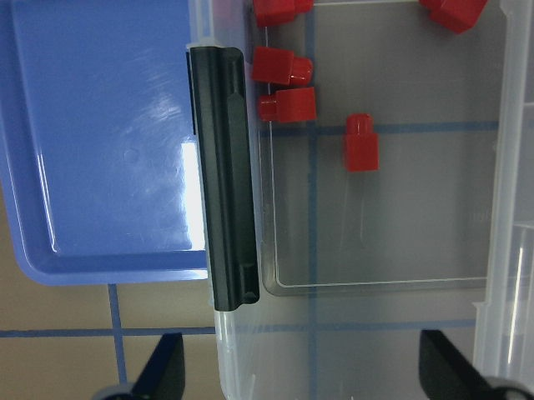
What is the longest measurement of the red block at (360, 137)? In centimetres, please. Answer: 5.9 centimeters
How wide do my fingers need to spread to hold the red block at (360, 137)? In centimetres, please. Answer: 3.3 centimeters
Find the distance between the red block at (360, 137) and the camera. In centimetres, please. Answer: 39.4 centimeters
